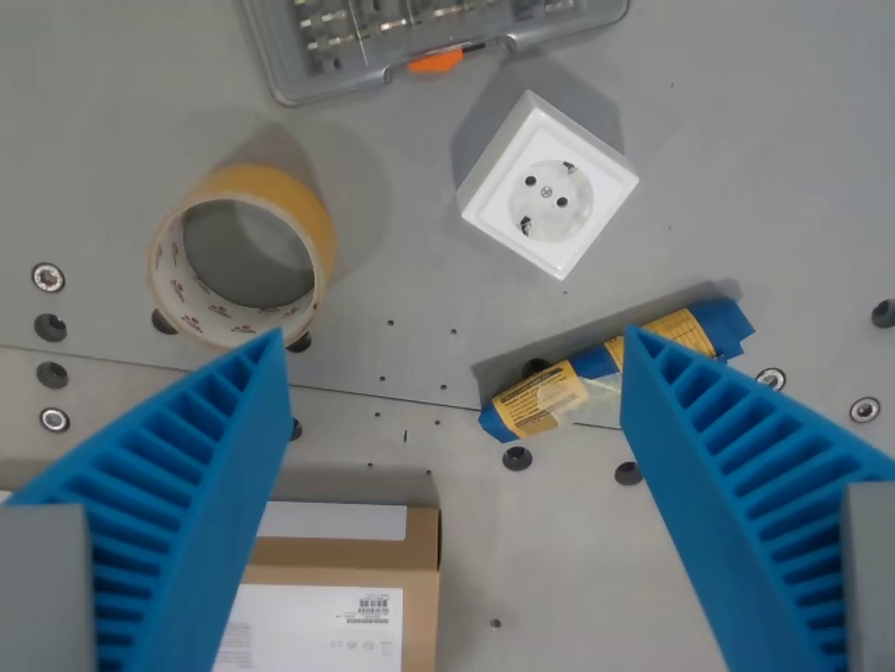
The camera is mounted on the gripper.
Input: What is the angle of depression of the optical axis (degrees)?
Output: 64°
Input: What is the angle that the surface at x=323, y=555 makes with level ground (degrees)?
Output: 88°
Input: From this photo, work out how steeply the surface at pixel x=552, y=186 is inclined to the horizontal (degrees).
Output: 9°
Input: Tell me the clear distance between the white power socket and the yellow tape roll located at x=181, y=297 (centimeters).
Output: 7 cm
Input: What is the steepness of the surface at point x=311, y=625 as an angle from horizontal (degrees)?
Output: 2°
